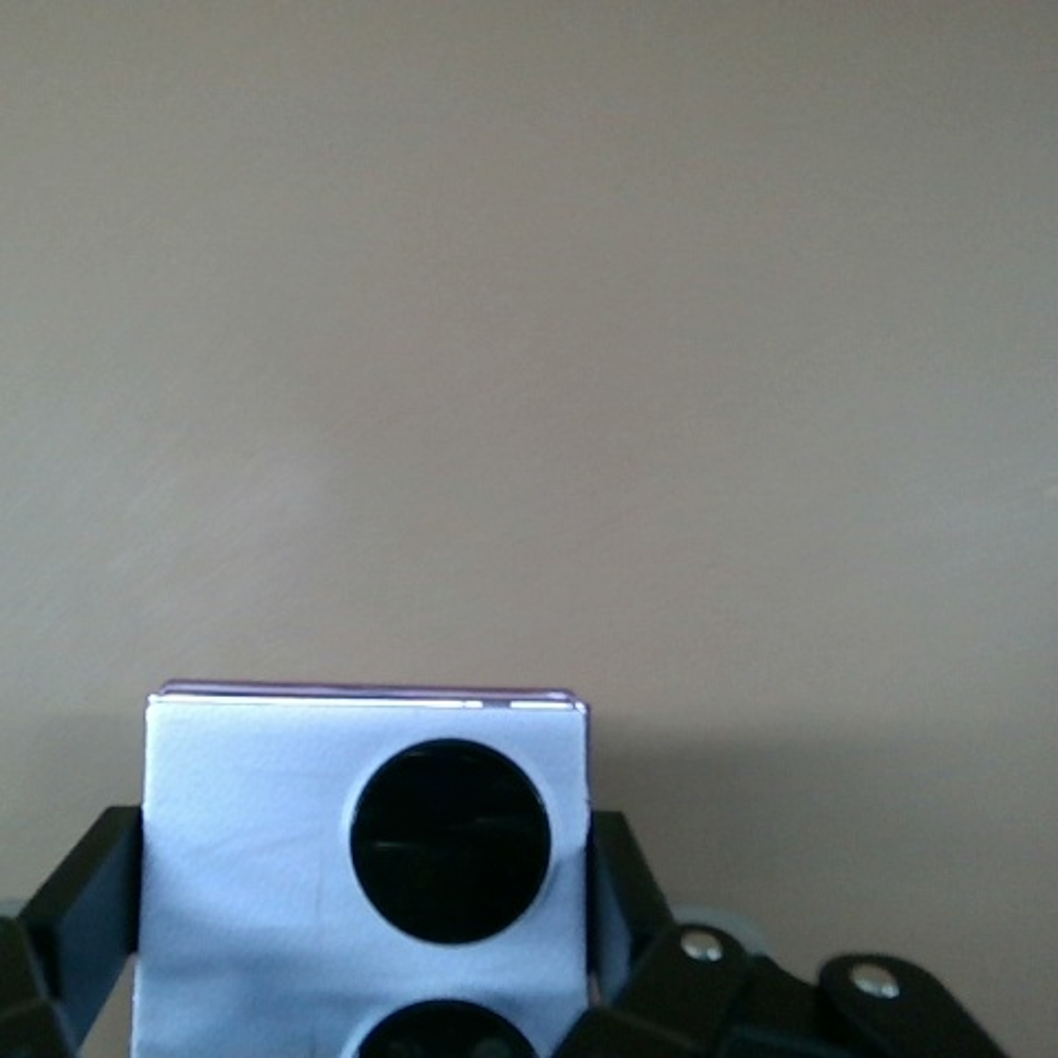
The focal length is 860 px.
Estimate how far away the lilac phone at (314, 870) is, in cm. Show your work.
True span ≈ 7.2 cm
Endpoints: (144, 869), (585, 874)
Apparent span = √((585 - 144)² + (874 - 869)²) = 441 px
Depth = focal length · true span / apparent span = 860 · 7.2 / 441 = 14.0 cm
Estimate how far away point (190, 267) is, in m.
0.211
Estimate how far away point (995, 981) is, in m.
0.194
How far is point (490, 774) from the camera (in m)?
0.137
